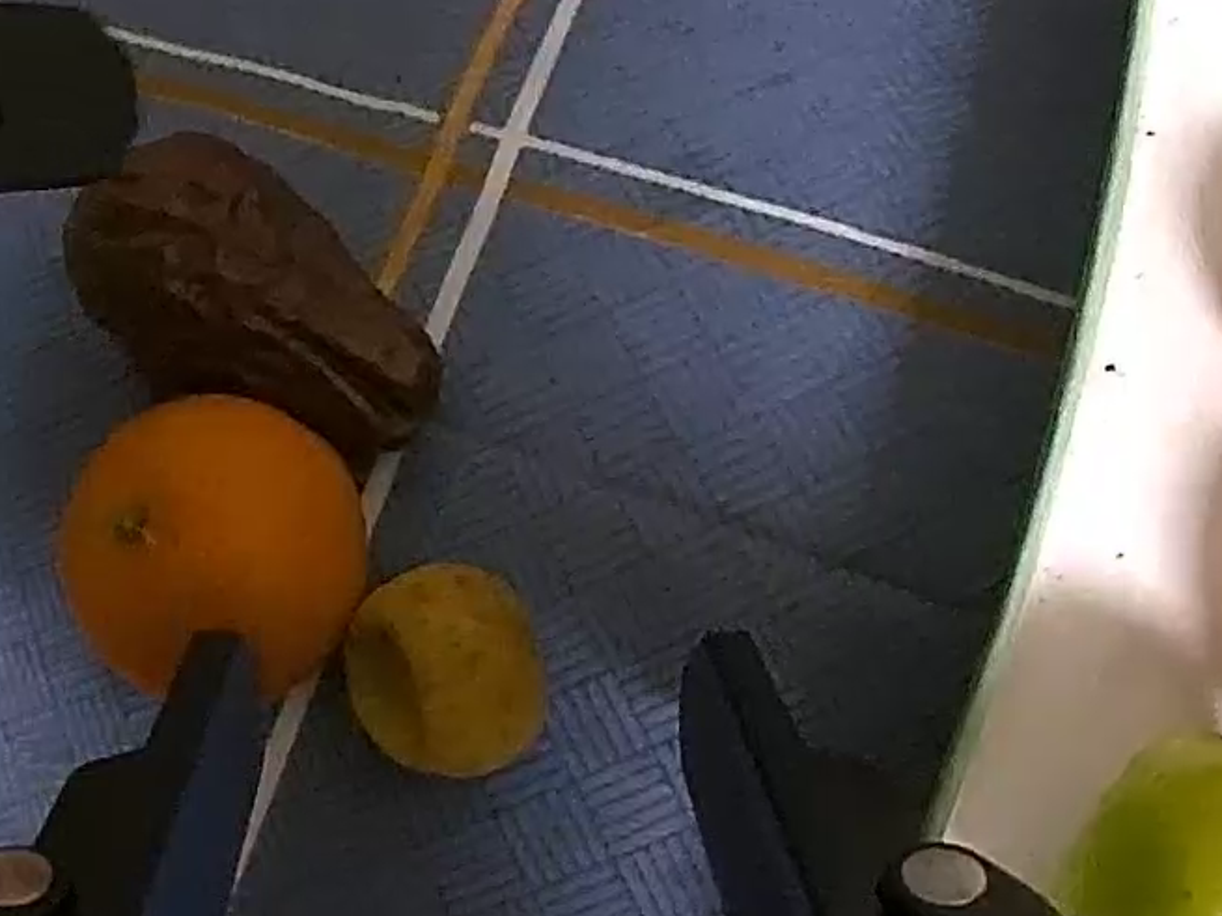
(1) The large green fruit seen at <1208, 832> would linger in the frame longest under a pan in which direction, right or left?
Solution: right
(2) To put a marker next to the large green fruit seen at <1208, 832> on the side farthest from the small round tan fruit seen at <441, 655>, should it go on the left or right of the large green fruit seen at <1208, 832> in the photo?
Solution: right
